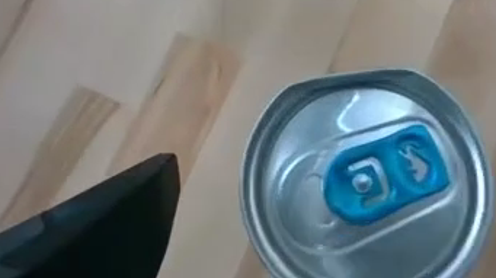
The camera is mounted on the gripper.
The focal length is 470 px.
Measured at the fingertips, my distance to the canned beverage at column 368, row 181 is 11 mm.
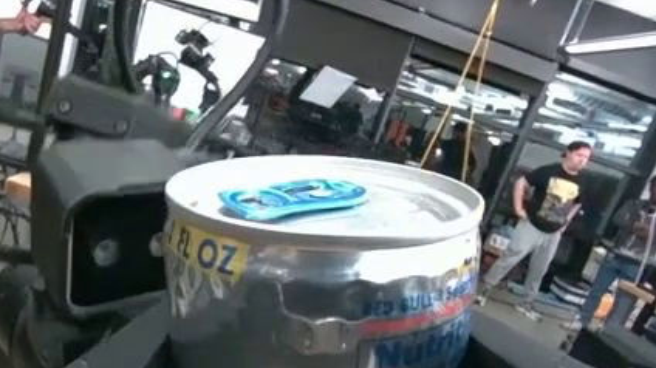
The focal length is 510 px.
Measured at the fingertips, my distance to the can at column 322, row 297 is 45 mm.
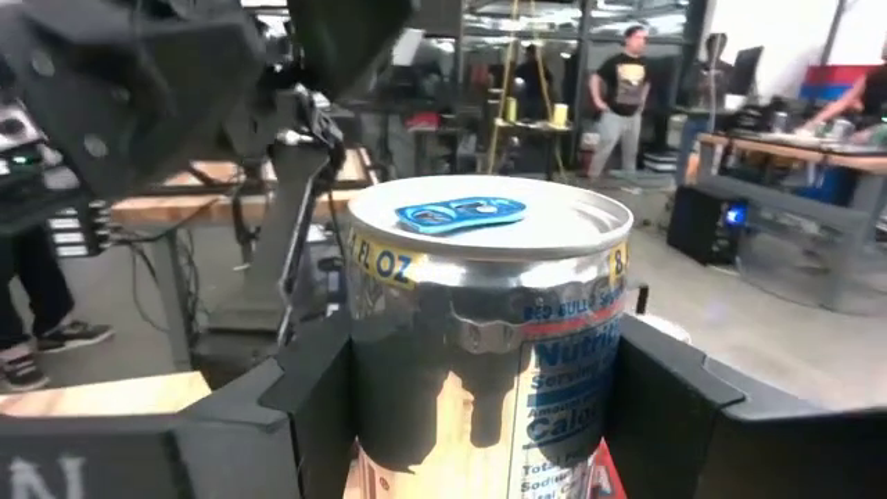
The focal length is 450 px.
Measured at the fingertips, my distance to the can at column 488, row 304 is 45 mm.
